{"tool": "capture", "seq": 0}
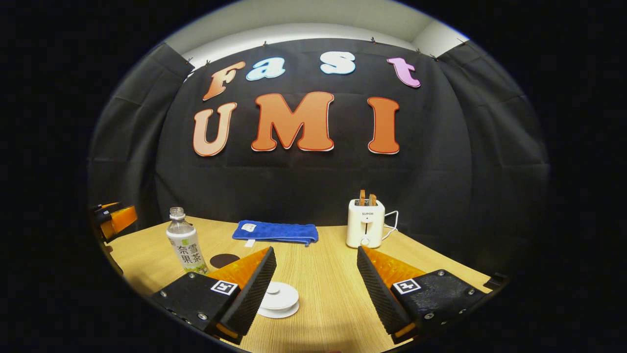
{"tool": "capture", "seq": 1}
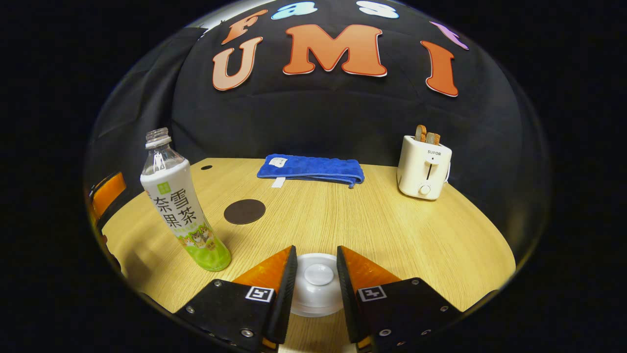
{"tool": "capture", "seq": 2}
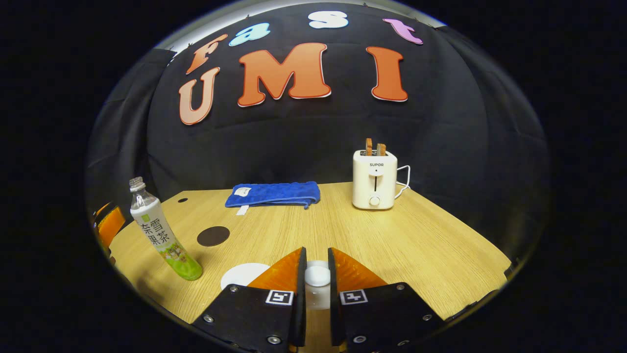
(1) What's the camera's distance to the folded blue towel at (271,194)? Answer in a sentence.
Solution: From the viewpoint of this photo, the folded blue towel at (271,194) is 53.3 cm away.
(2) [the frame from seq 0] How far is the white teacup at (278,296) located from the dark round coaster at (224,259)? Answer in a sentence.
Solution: The segment joining the white teacup at (278,296) and the dark round coaster at (224,259) has a length of 27.7 cm.
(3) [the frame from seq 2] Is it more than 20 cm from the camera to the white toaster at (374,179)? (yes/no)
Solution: yes
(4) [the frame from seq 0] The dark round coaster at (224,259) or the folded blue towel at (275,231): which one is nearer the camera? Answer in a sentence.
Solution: Of the dark round coaster at (224,259) and the folded blue towel at (275,231), the lower depth value goes to the dark round coaster.
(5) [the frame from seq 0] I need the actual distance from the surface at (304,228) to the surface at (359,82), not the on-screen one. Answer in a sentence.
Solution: From the surface at (304,228) to the surface at (359,82) it is 79.9 cm.
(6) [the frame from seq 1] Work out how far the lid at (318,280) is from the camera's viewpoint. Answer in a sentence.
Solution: Relative to the camera, the lid at (318,280) sits at a depth of 10.7 cm.
